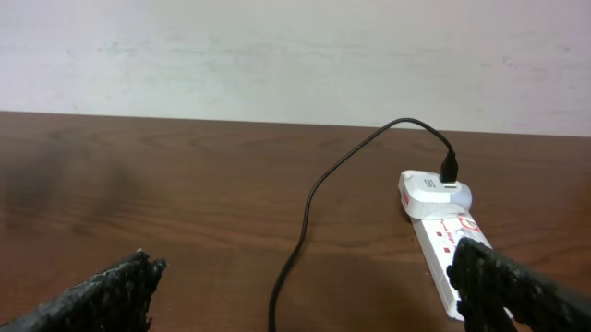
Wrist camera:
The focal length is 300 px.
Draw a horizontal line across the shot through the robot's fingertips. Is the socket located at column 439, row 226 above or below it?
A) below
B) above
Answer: B
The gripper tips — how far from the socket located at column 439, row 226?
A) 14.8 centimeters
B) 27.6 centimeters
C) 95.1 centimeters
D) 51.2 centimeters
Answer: B
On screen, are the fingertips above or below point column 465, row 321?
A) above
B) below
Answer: A
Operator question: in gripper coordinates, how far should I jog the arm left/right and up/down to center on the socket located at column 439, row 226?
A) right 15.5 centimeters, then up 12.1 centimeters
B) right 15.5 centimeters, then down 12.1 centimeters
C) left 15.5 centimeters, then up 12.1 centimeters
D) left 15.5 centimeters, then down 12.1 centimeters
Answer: B
